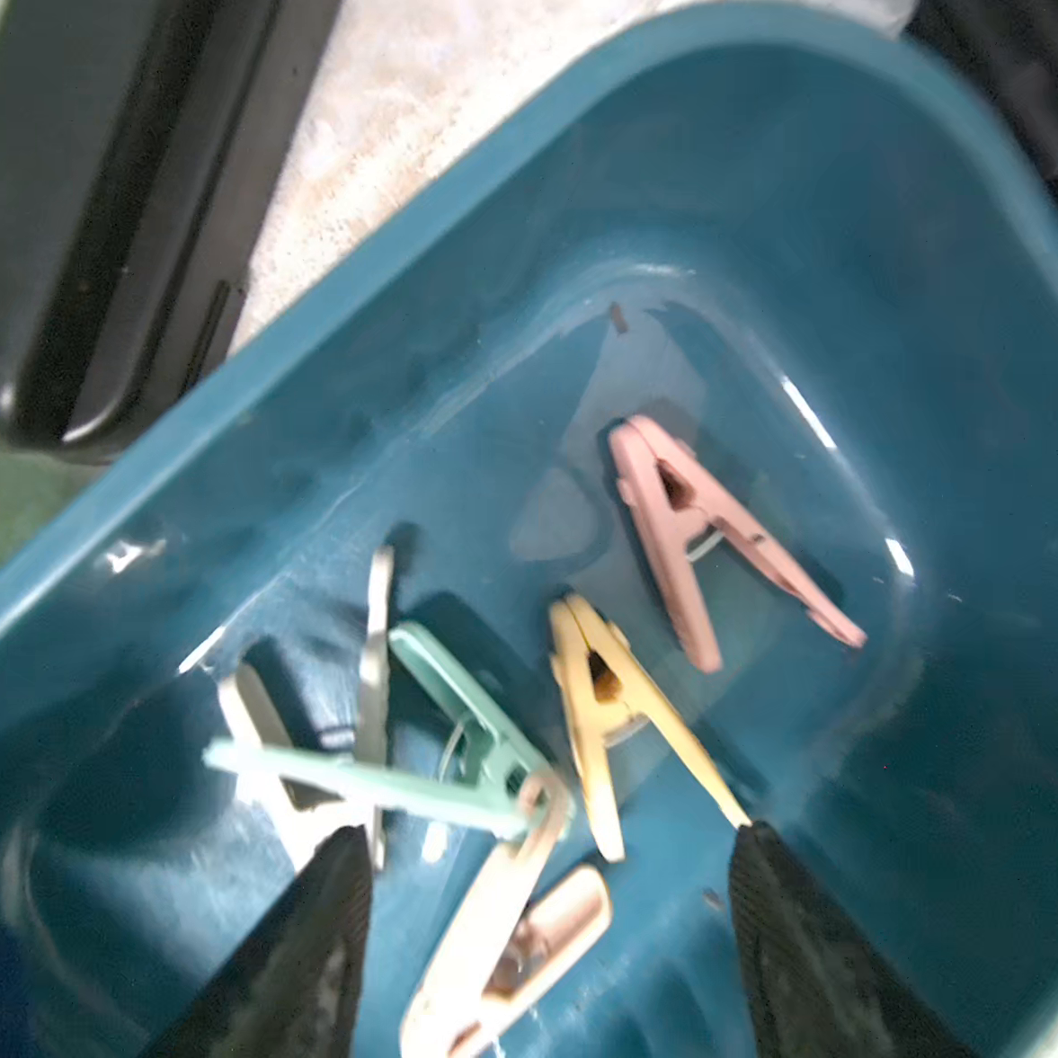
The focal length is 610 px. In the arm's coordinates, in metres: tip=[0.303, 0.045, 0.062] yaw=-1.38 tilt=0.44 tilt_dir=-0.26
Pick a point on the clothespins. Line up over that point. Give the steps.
Clothespins: pixel (604, 718)
Going straight down, the gripper lands at: (505, 737)
Gap right in the picture ≈ 0.025 m
Gap up in the picture ≈ 0.001 m
Picture right, in the arm's axes = (cos(yaw), sin(yaw)) = (cos(-1.38), sin(-1.38)) = (0.190, -0.982)
Picture up, in the arm's axes = (-sin(yaw), cos(yaw)) = (0.982, 0.190)
Move = gap right × picture right + gap up × picture up = 0.025 × (0.190, -0.982) + 0.001 × (0.982, 0.190) = (0.006, -0.024) m
New position = tip + move = (0.303, 0.045) + (0.006, -0.024) = (0.309, 0.021) m
Length of the move = √(0.006² + (-0.024)²) = 0.025 m
Lined up before the move (within 0.02 m)? 0.025 ≥ 0.02, so no
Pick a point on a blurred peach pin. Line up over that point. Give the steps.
Blurred peach pin: pixel (512, 931)
Going straight down, the gripper lands at: (505, 737)
Gap right in the picture ≈ 0.003 m
Gap up in the picture ≈ -0.051 m
Picture right, in the arm's axes = (cos(yaw), sin(yaw)) = (cos(-1.38), sin(-1.38)) = (0.190, -0.982)
Picture up, in the arm's axes = (-sin(yaw), cos(yaw)) = (0.982, 0.190)
Move = gap right × picture right + gap up × picture up = 0.003 × (0.190, -0.982) + (-0.051) × (0.982, 0.190) = (-0.050, -0.013) m
New position = tip + move = (0.303, 0.045) + (-0.050, -0.013) = (0.253, 0.032) m
Length of the move = √((-0.050)² + (-0.013)²) = 0.052 m
Lined up before the move (within 0.02 m)? 0.052 ≥ 0.02, so no
